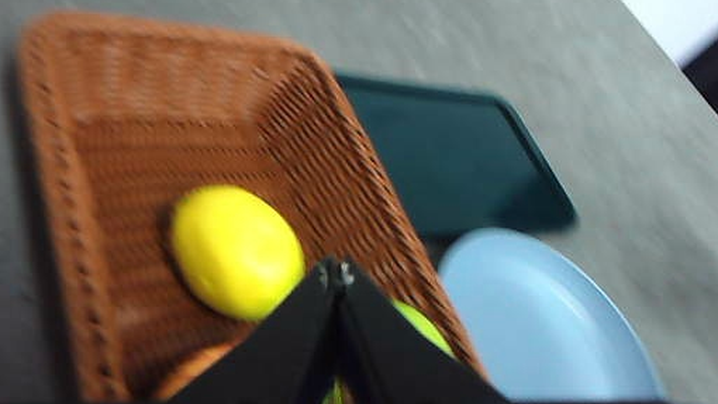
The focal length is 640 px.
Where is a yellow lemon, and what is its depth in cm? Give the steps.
Position in the image: (237, 252)
Opposite edges: (191, 290), (273, 209)
Size in the image = √((273 − 191)² + (290 − 209)²) = 115 px
Real size ≈ 5.7 cm
Distance from the camera = focal length × real size / size in the image = 640 × 5.7 / 115 = 31.7 cm
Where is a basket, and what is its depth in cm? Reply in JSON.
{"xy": [130, 135], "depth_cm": 38.3}
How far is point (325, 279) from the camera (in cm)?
11.7
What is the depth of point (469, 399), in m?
0.078
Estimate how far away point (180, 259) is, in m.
0.319
